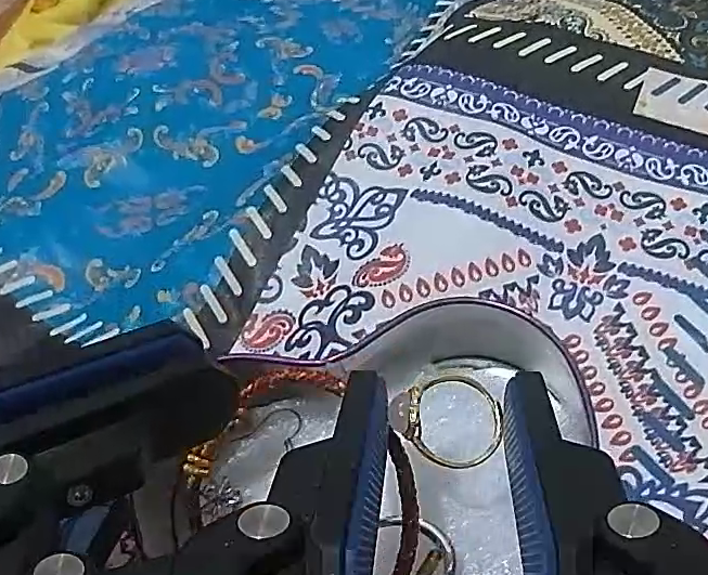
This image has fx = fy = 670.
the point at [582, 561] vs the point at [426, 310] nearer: the point at [582, 561]
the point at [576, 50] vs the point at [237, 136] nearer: the point at [576, 50]
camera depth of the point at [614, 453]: 15.5 cm
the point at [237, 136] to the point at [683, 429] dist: 19.8 cm
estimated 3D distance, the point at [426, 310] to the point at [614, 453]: 6.1 cm
